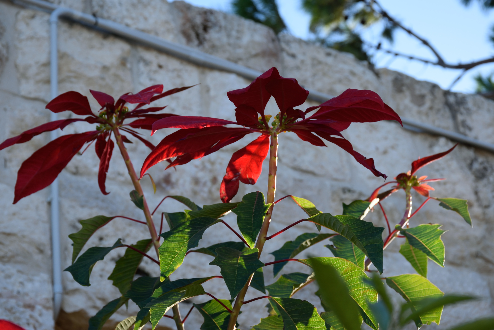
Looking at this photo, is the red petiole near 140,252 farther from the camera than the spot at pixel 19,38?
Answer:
Nope.
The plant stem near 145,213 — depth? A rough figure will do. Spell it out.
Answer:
Seventy-five centimetres.
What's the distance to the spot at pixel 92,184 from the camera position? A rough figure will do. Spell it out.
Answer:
One hundred two centimetres.
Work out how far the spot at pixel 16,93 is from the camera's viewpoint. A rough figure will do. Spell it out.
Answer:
One hundred two centimetres.
